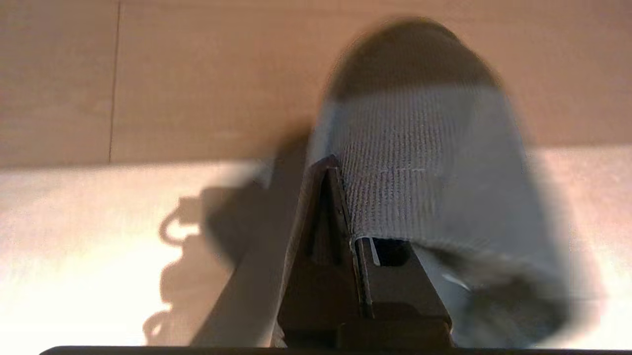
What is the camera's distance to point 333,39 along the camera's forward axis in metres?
0.390

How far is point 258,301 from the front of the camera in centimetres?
30.1

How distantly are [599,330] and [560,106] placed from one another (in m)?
0.296

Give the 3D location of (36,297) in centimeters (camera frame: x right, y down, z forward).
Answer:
(-23.3, 9.9, 26.2)

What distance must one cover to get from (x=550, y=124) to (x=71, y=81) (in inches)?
22.92

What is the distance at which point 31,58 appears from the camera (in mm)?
306

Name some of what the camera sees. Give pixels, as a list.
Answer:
- slipper (419, 163)

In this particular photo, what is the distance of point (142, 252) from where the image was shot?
11.31 inches

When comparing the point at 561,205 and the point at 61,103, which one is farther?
the point at 561,205

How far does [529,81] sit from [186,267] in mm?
502

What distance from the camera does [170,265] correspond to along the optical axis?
290 millimetres

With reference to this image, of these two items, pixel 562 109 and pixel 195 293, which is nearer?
pixel 195 293

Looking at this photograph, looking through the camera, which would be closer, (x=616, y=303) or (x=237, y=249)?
(x=237, y=249)

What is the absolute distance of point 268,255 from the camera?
314 mm

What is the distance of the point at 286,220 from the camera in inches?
12.75

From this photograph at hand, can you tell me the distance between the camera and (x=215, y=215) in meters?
0.310

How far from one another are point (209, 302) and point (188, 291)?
0.072ft

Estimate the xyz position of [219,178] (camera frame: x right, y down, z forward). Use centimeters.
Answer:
(-9.8, 0.0, 31.9)
